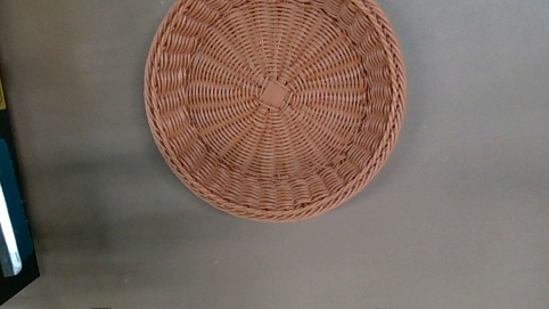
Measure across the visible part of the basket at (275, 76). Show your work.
Actual size ≈ 29.2 cm
Edge pixels: (145, 88), (404, 88)
Size in pixels = 404 - 145 = 259 px
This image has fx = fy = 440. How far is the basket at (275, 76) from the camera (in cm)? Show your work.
Distance = focal length × actual size / size in pixels = 440 × 29.2 / 259 = 49.6 cm
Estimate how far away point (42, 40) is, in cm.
54.3
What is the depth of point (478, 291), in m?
0.599
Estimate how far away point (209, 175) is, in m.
0.548
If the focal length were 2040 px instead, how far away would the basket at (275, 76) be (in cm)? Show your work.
Distance = focal length × actual size / size in pixels = 2040 × 29.2 / 259 = 230.0 cm
